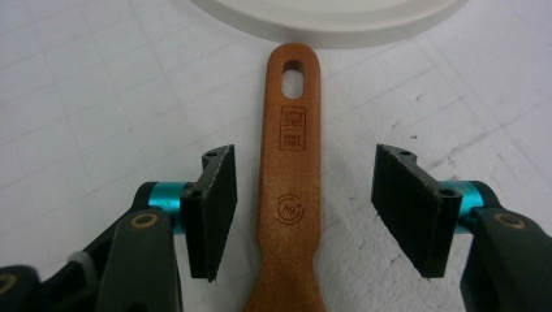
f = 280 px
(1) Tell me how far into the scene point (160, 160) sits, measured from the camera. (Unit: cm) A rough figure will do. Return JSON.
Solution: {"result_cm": 12}
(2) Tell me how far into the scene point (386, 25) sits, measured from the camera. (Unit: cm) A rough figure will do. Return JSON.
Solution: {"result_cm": 13}
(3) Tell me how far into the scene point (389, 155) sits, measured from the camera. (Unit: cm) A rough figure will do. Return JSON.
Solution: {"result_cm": 8}
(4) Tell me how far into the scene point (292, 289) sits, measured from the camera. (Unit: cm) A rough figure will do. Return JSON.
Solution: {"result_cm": 10}
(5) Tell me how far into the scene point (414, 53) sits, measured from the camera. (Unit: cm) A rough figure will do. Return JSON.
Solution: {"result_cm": 14}
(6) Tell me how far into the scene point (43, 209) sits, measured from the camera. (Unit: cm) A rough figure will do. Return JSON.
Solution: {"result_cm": 12}
